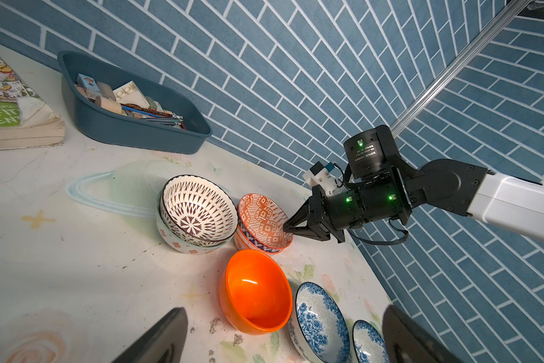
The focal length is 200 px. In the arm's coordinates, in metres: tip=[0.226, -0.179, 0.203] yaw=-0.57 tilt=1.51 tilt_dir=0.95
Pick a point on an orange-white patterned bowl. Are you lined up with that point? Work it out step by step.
Orange-white patterned bowl: pixel (262, 220)
Going straight down, the gripper lands: below the picture
Offset right in the picture: about 0.066 m
Offset up in the picture: about 0.264 m
Picture right, in the arm's axes = (cos(yaw), sin(yaw)) = (cos(-0.57), sin(-0.57)) = (0.842, -0.540)
Picture up, in the arm's axes = (-sin(yaw), cos(yaw)) = (0.540, 0.842)
Move = offset right * picture right + offset up * picture up = 0.066 * (0.842, -0.540) + 0.264 * (0.540, 0.842) = (0.198, 0.187) m
New position = tip + move = (0.226, -0.179) + (0.198, 0.187) = (0.424, 0.008) m
Distance to move = sqrt(0.198^2 + 0.187^2) = 0.272 m
Lined up (within 0.02 m)? 0.272 >= 0.02, so no
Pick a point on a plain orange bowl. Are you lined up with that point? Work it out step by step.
Plain orange bowl: pixel (256, 290)
Going straight down, the gripper lands: below the picture
Offset right in the picture: about 0.089 m
Offset up in the picture: about 0.146 m
Picture right, in the arm's axes = (cos(yaw), sin(yaw)) = (cos(-0.57), sin(-0.57)) = (0.842, -0.540)
Picture up, in the arm's axes = (-sin(yaw), cos(yaw)) = (0.540, 0.842)
Move = offset right * picture right + offset up * picture up = 0.089 * (0.842, -0.540) + 0.146 * (0.540, 0.842) = (0.154, 0.075) m
New position = tip + move = (0.226, -0.179) + (0.154, 0.075) = (0.380, -0.104) m
Distance to move = sqrt(0.154^2 + 0.075^2) = 0.171 m
Lined up (within 0.02 m)? 0.171 >= 0.02, so no
